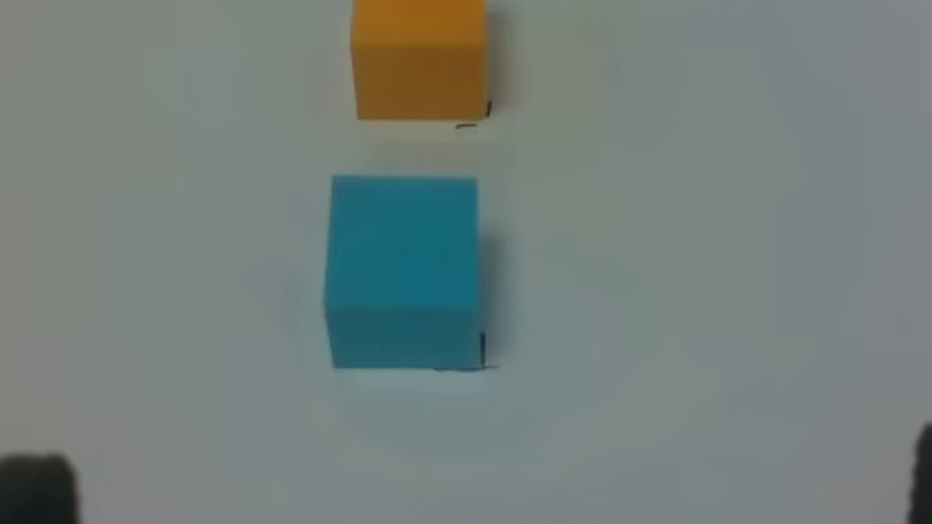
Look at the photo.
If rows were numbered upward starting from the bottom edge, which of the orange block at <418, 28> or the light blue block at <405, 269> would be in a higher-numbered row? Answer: the orange block
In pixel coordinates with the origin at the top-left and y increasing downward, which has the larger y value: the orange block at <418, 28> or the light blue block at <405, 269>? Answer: the light blue block
